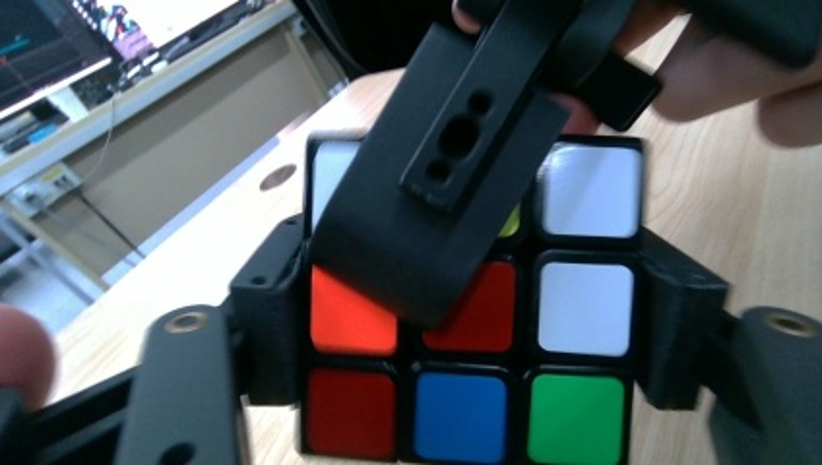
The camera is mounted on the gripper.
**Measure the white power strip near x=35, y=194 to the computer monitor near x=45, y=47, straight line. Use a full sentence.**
From the white power strip near x=35, y=194 to the computer monitor near x=45, y=47 it is 65.0 cm.

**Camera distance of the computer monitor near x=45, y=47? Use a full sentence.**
The distance from the camera to the computer monitor near x=45, y=47 is 149.5 cm.

